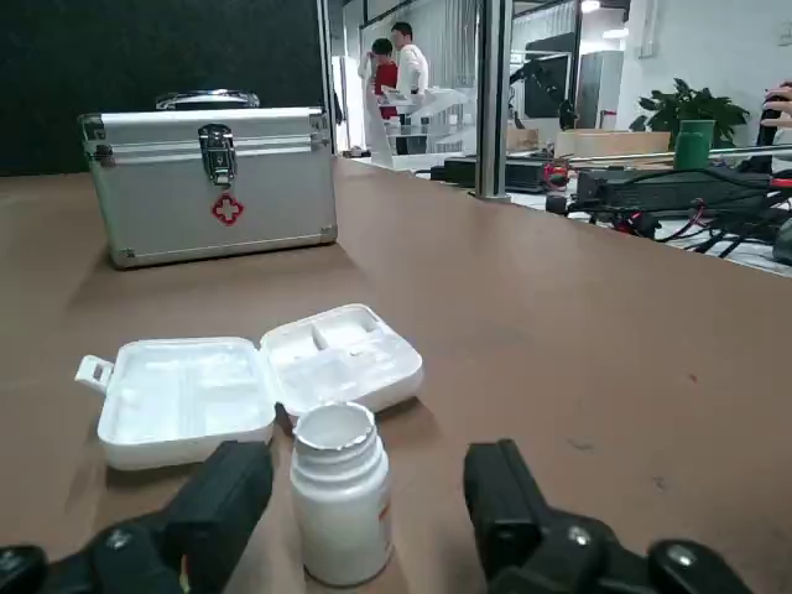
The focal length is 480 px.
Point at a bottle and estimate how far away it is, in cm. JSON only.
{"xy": [338, 494], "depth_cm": 14.7}
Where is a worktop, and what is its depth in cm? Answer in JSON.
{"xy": [557, 321], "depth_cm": 35.8}
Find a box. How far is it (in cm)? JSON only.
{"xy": [260, 383], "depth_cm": 26.1}
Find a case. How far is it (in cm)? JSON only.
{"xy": [212, 180], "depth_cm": 50.7}
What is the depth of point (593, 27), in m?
4.932
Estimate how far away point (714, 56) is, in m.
3.607
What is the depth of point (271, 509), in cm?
19.4
